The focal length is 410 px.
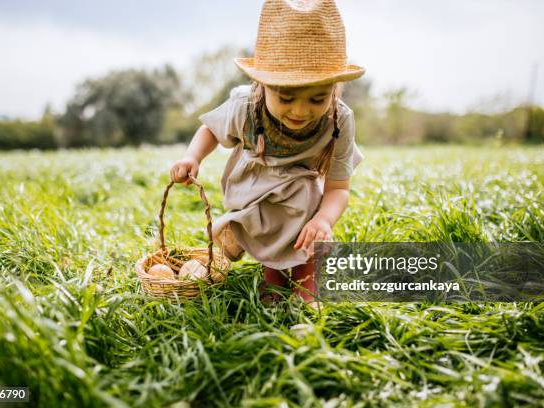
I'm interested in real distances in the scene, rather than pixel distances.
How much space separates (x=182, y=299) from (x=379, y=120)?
72.9 feet

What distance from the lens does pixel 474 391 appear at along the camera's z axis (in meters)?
1.44

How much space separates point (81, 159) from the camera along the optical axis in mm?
8737

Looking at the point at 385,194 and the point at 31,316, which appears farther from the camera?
the point at 385,194

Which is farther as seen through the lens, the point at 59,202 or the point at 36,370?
the point at 59,202

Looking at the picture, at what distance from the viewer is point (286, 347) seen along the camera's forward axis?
1.58 metres

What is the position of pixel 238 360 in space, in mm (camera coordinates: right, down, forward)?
(-131, 610, 1578)

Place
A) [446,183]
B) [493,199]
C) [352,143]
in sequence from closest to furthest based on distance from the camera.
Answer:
[352,143]
[493,199]
[446,183]

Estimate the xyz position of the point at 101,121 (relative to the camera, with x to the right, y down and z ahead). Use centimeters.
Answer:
(-1259, -609, 2955)

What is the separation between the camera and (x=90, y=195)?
4.24 meters

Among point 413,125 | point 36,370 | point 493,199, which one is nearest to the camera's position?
point 36,370

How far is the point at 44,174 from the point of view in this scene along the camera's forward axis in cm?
571

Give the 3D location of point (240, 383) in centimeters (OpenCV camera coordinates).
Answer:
(-12, 68, 153)

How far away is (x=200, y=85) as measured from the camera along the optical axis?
33388 millimetres

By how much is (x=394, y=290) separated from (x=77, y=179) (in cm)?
429

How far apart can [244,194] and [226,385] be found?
105 centimetres

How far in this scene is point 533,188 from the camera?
359 cm

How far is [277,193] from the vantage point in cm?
219

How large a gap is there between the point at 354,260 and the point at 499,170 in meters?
3.56

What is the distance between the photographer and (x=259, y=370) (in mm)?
1496

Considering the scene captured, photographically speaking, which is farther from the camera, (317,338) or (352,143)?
(352,143)

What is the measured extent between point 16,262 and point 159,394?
1.42 meters

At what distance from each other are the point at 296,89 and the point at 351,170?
0.69 m
